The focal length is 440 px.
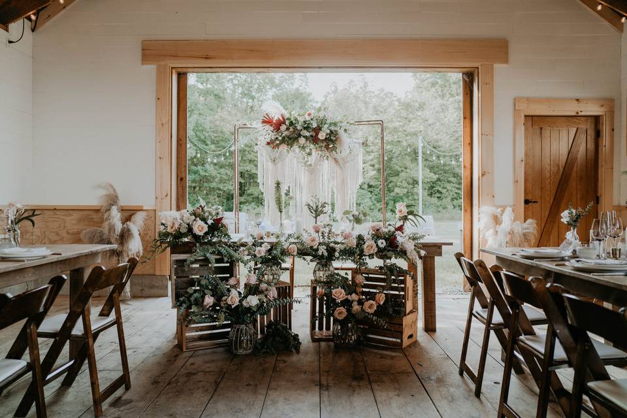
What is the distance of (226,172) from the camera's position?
6.70m

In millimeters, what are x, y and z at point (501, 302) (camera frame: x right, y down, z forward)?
(884, 437, 2061)

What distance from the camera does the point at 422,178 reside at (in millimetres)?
8375

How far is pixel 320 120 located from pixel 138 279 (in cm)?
255

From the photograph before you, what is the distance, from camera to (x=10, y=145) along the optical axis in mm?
4426

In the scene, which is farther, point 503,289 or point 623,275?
point 503,289

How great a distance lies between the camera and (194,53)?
4703 millimetres

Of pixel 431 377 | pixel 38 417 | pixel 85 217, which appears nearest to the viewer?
pixel 38 417

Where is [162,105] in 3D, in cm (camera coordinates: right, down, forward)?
(-163, -112, 473)

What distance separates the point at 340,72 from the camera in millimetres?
4887

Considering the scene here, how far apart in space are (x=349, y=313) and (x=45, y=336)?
176cm

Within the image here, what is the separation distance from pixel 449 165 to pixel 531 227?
3.94m

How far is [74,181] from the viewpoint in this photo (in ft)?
15.5

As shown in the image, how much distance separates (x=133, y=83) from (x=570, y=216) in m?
4.32

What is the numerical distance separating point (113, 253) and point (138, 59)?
6.87ft

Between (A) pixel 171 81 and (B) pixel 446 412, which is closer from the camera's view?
(B) pixel 446 412

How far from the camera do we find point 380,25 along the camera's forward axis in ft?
15.5

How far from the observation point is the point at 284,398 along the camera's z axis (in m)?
2.22

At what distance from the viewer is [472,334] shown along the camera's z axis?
3328 mm

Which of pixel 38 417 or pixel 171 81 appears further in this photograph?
pixel 171 81

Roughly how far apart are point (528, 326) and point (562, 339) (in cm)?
50

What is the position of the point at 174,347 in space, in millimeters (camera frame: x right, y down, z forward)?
(-955, 950, 3008)

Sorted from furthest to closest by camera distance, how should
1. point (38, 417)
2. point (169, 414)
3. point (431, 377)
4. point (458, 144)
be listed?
point (458, 144) → point (431, 377) → point (169, 414) → point (38, 417)
